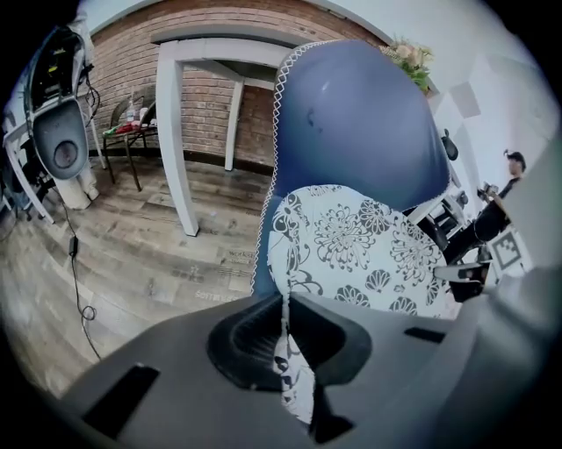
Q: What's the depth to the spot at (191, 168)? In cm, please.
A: Approximately 108.4 centimetres
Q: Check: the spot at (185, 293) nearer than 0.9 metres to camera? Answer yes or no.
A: Yes
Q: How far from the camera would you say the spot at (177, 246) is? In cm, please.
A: Approximately 68.8 centimetres
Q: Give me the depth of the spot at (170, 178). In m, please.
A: Approximately 0.413 metres
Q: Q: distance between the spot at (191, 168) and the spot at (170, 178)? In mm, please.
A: Approximately 887 millimetres
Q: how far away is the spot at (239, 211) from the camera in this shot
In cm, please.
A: Approximately 103.0 centimetres
